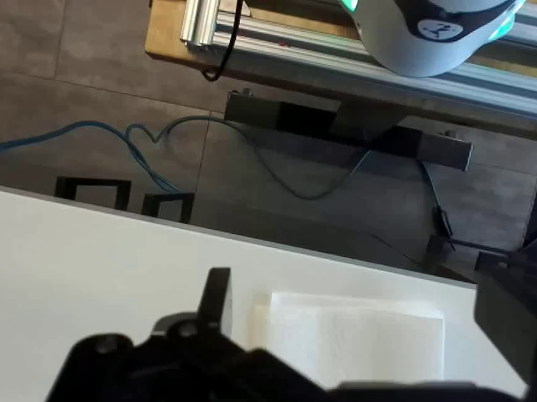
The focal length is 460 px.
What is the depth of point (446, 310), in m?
0.421
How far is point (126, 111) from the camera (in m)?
1.282
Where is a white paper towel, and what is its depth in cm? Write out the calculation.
Position in the image: (345, 338)
Endpoints: (250, 336), (443, 349)
Size in pixels = √((443 - 250)² + (349 - 336)²) = 193 px
Physical size ≈ 17.4 cm
Depth = focal length · physical size / size in pixels = 460 · 17.4 / 193 = 41.5 cm
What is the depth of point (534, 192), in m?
1.215
